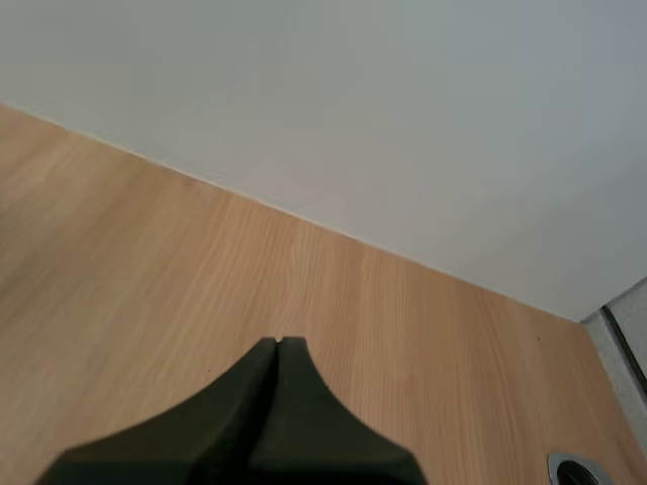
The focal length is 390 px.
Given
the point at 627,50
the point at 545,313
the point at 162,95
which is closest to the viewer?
the point at 627,50

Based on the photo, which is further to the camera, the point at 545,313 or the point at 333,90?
the point at 545,313

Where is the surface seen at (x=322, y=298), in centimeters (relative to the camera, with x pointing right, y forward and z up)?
(-0.3, 39.7, -5.3)

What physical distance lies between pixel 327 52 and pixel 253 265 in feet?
0.685

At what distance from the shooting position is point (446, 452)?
0.331 m

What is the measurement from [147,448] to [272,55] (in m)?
0.348

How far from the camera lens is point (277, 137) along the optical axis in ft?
1.305

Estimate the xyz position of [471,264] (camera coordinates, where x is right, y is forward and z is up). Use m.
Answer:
(0.181, 0.485, -0.022)

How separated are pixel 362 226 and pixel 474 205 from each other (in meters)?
0.127

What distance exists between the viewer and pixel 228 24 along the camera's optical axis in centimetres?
32.7

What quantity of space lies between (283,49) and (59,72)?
0.741 ft

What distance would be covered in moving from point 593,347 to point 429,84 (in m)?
0.411

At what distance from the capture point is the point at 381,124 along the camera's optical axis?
0.373 meters

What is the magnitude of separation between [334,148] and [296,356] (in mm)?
322

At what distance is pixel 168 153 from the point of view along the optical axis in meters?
0.428

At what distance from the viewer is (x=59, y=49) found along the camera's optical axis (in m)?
0.359

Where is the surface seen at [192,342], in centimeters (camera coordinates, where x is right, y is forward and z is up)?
(-10.8, 31.6, -7.7)

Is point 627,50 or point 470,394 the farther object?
point 470,394

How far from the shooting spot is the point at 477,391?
0.387m

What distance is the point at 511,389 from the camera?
40.5 cm

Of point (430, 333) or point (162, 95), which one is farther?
point (430, 333)

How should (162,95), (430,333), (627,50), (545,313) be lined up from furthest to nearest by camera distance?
(545,313)
(430,333)
(162,95)
(627,50)

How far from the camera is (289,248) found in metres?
0.429
